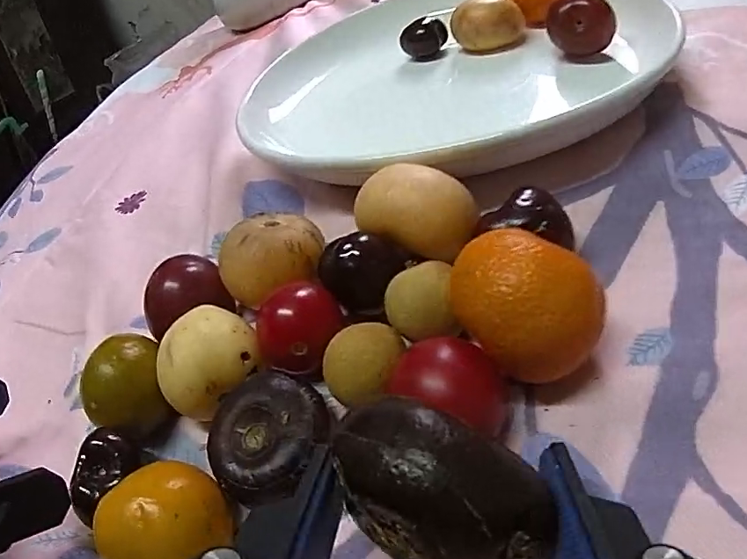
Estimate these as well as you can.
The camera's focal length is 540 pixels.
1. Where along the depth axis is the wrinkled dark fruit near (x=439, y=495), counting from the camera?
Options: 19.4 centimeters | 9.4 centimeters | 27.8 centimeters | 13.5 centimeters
9.4 centimeters
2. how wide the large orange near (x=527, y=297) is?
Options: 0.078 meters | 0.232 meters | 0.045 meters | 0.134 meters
0.045 meters
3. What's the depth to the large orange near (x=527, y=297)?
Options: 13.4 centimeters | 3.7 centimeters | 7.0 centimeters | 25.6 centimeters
13.4 centimeters
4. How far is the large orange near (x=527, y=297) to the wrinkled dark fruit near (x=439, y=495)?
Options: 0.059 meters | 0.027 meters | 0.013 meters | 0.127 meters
0.059 meters
